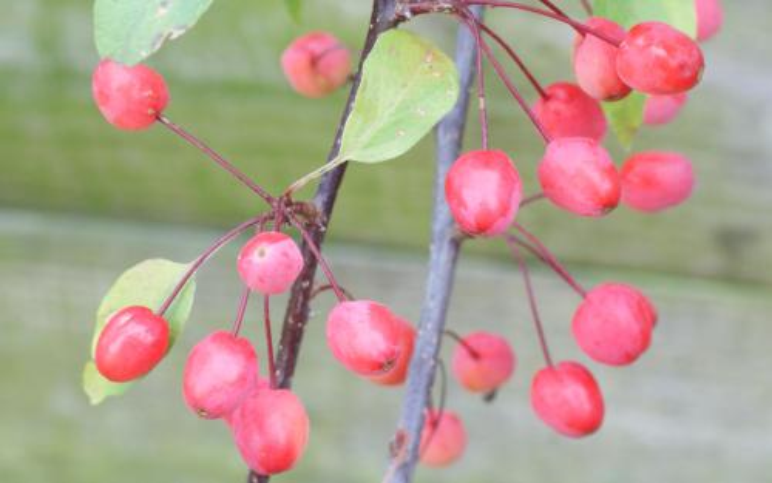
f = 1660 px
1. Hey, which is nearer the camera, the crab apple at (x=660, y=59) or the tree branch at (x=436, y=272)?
the crab apple
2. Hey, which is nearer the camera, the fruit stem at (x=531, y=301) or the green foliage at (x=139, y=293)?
the green foliage
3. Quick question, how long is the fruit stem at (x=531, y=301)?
0.028 m
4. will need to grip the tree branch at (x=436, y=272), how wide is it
0.004 m
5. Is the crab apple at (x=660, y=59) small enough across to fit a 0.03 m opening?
yes
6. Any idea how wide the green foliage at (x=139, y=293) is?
0.015 m
